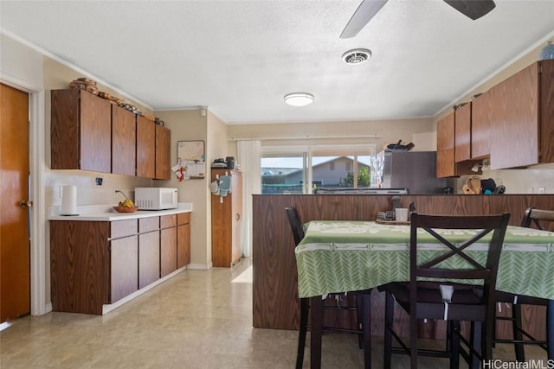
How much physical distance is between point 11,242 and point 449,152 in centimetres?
459

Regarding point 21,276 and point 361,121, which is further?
point 361,121

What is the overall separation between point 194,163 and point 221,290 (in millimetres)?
1932

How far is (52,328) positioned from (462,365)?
3180 millimetres

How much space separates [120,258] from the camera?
2.77m

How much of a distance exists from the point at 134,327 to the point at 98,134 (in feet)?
6.37

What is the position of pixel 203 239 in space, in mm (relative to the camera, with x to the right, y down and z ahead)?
(-1111, 842, 4207)

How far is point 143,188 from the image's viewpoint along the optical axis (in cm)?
373

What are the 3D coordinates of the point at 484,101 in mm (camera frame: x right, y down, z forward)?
(1940, -778, 2592)

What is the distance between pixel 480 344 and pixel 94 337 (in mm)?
2658

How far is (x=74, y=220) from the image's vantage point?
2637 millimetres

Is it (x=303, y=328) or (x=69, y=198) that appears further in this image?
(x=69, y=198)

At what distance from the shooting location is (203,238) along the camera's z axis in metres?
4.21

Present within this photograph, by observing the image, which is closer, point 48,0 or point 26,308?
point 48,0

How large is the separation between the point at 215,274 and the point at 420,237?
316 cm

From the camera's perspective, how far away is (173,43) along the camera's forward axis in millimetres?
2404

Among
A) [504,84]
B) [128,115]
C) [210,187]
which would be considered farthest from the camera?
[210,187]

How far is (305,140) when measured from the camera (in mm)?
5074

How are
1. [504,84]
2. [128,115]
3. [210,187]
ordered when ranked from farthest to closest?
1. [210,187]
2. [128,115]
3. [504,84]

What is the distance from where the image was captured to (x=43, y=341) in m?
2.13

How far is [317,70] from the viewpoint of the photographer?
9.63ft

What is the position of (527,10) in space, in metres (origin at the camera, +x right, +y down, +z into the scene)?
(1.77, -1.23, 1.95)

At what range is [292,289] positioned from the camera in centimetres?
233
